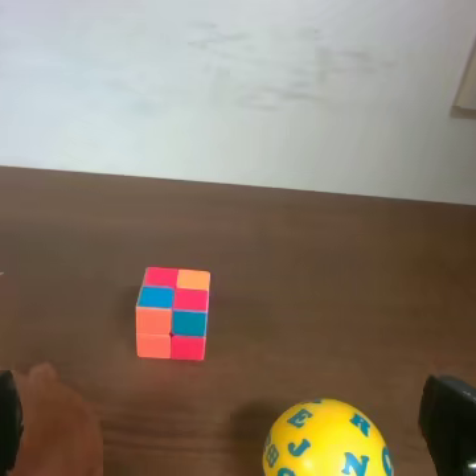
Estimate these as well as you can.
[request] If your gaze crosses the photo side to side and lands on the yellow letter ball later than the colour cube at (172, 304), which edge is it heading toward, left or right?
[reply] Right
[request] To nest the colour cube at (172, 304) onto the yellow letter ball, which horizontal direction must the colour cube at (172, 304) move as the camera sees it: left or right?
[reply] Right
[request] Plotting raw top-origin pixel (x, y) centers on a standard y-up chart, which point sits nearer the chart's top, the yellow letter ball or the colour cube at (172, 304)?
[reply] The yellow letter ball
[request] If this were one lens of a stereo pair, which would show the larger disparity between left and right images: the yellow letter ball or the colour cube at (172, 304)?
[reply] The yellow letter ball
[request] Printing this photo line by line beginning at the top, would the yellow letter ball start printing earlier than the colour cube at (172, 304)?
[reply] No
